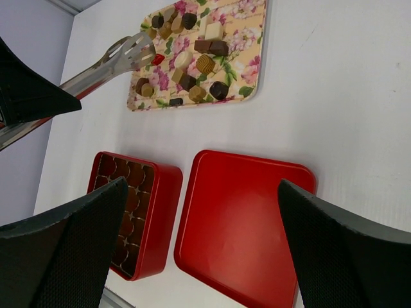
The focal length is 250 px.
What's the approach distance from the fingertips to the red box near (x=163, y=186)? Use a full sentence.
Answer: The fingertips would draw even with the red box near (x=163, y=186) after a forward move of 12.6cm.
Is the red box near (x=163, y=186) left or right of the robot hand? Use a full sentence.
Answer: Relative to the end effector, the red box near (x=163, y=186) falls on the left.
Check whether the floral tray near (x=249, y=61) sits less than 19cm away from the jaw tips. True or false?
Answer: false
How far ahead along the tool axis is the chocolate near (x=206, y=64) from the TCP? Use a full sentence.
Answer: The axial distance from the jaws to the chocolate near (x=206, y=64) is 28.6cm.
